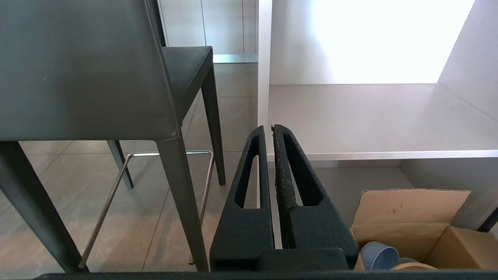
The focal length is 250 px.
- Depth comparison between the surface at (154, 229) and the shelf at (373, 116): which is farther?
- The surface at (154, 229), I'd say.
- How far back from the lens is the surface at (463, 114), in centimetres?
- About 56.7 centimetres from the camera.
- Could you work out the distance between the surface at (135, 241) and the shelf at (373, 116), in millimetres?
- ~802 millimetres
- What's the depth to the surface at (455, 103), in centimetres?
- Estimated at 60.3 centimetres.
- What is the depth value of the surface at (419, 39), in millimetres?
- Somewhere near 638 millimetres.
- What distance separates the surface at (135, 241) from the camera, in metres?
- It's about 0.818 metres away.
